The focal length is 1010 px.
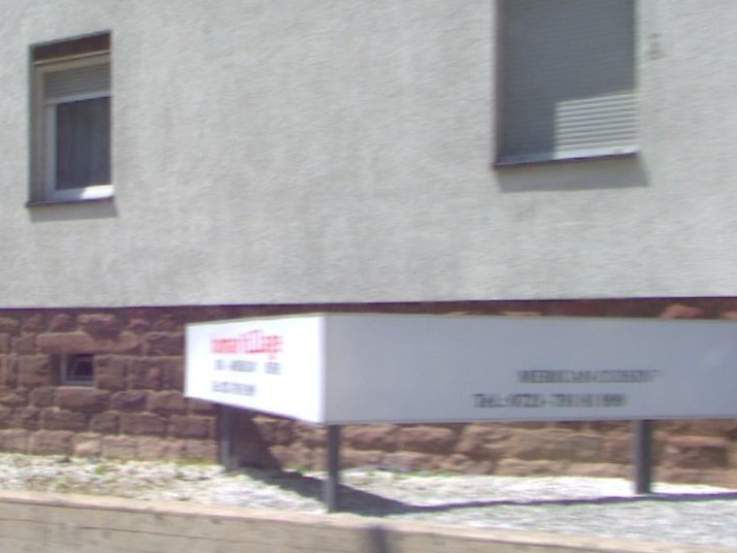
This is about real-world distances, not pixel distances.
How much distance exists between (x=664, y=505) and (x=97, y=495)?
12.0ft

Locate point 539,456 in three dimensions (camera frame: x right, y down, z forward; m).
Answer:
(1.19, 1.25, 7.60)

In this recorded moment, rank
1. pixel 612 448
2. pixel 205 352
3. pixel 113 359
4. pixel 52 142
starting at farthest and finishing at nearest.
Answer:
pixel 52 142
pixel 113 359
pixel 205 352
pixel 612 448

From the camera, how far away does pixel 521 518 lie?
5.85 meters

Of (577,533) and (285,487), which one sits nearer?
(577,533)

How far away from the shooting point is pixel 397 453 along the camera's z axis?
26.1ft

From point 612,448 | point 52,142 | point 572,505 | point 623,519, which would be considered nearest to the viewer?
point 623,519

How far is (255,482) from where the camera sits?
753cm

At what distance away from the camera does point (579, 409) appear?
21.1 feet

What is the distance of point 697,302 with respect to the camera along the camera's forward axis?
7330mm

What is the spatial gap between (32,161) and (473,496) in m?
5.26

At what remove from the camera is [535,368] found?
6337mm

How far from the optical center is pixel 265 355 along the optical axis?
21.9ft

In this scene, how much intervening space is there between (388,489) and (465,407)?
3.90 ft

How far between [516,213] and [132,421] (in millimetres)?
3675

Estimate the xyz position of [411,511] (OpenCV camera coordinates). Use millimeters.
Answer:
(234, 1316, 5991)

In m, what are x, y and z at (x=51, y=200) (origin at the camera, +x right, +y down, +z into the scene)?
(-3.05, -0.72, 9.46)

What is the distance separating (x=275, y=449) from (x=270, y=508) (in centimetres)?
212

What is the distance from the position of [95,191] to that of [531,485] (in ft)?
15.5

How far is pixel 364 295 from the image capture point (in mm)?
8094

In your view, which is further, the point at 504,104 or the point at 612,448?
the point at 504,104

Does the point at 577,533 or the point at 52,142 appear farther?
the point at 52,142

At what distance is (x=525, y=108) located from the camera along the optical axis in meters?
7.99
